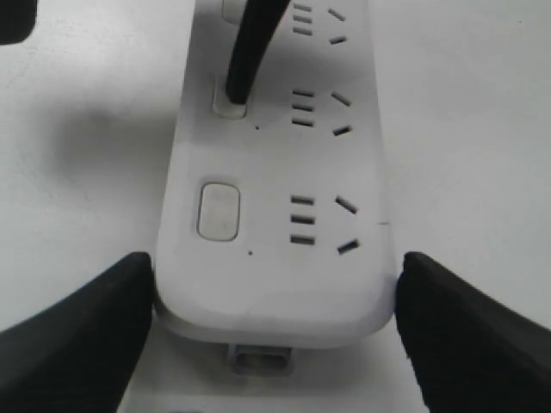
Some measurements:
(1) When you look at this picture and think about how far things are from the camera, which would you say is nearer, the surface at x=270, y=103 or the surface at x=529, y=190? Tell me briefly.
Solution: It's the surface at x=270, y=103.
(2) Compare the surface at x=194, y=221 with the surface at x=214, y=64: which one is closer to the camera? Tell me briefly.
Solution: The surface at x=194, y=221, by the look of it.
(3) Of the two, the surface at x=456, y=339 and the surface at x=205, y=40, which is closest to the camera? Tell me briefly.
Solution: The surface at x=456, y=339, by the look of it.
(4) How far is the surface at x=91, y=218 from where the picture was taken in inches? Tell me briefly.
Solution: 5.6 in from the camera.
